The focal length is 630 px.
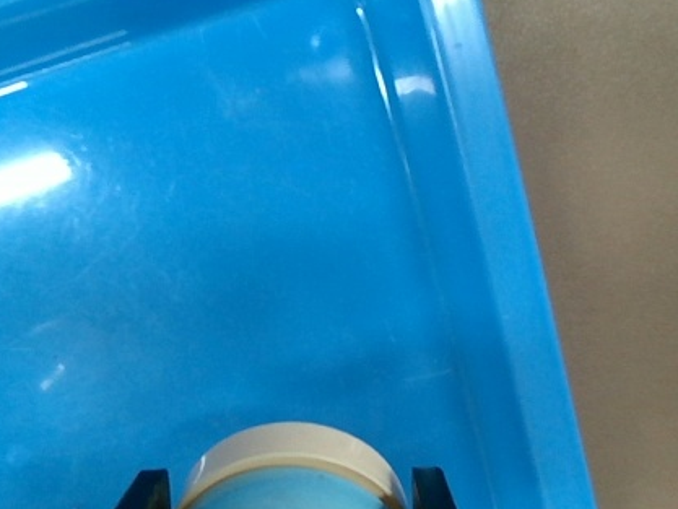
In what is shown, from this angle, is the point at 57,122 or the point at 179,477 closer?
the point at 57,122

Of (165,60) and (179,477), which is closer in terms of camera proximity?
(165,60)

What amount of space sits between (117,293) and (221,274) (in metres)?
0.032

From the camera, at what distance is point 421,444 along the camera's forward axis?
19.6cm

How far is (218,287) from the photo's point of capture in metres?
0.187

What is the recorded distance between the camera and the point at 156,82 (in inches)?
6.95

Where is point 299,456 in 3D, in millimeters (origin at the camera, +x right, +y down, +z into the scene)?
(-9, 45, 139)

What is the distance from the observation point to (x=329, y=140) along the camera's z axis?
0.587ft

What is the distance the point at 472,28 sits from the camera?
0.491ft

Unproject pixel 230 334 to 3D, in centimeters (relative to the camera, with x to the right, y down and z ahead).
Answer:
(-3.3, 2.4, 19.0)

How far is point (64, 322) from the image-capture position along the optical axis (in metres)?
0.190

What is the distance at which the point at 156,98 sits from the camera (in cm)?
17.7

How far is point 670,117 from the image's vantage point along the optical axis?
0.184 metres

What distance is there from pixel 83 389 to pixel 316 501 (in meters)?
0.101

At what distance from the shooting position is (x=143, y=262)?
0.186 m

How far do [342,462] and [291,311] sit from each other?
0.195 ft

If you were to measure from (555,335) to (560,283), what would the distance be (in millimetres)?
32

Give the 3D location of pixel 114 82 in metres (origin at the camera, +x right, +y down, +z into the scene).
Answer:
(-0.063, -0.049, 0.177)

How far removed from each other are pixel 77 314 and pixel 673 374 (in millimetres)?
187

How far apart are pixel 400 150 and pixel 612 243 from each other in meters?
0.071

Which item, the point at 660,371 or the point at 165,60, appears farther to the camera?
the point at 660,371
